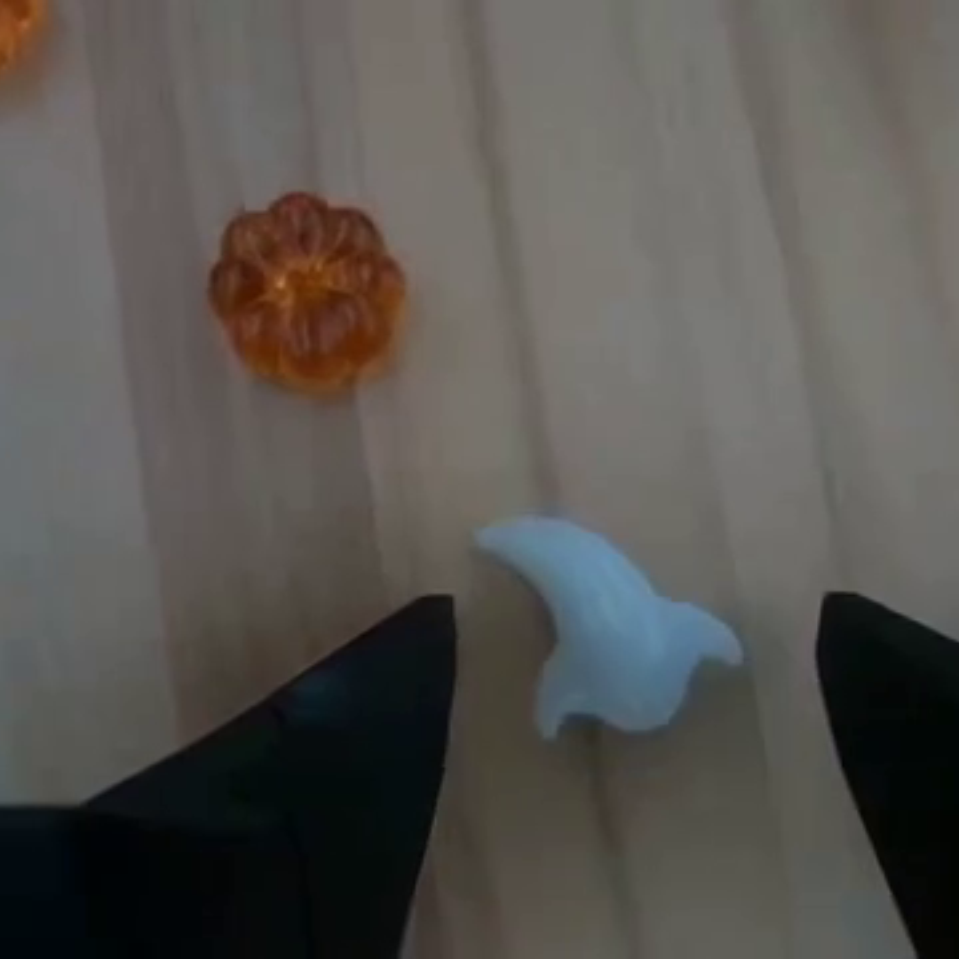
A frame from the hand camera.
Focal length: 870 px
the orange pumpkin at (305, 283) from fingertips, gripper axes: Left by 4.0 centimeters / up by 4.1 centimeters / forward by 1.1 centimeters.
sideways alignment to the white ghost at (606, 643): Left by 0.4 centimeters.
the white ghost at (606, 643) z-depth: 11.2 centimeters.
